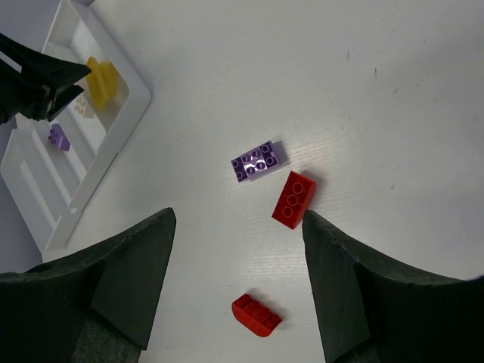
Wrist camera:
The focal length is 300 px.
The small purple lego at x=59, y=137 stays where it is. Does the rounded red lego at x=256, y=315 need to be moved left or right to reach it?
Left

If the robot picked up the small purple lego at x=59, y=137, which way would it have to carry it in the image to reach the rounded red lego at x=256, y=315, down or up?
Down

Given a maximum jaw aperture of 82 millimeters, is the rounded red lego at x=256, y=315 too wide to be grasped between the jaws? True or false?
False

